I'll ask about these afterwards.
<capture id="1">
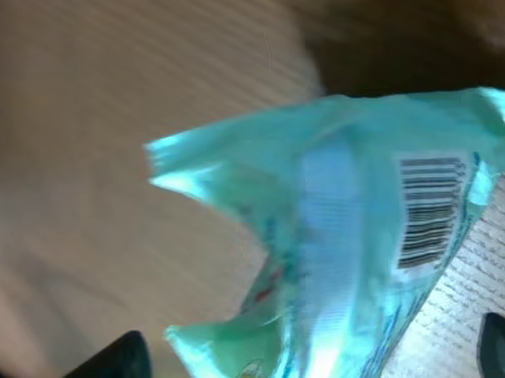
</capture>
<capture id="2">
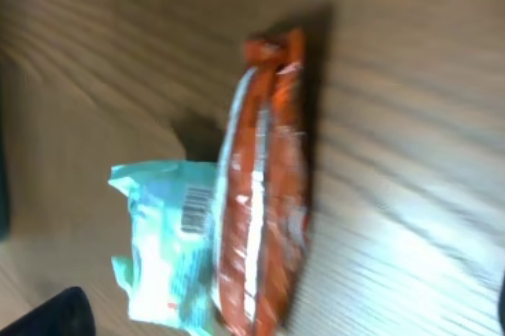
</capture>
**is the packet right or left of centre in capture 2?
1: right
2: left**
2

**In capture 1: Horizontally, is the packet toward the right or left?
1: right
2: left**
1

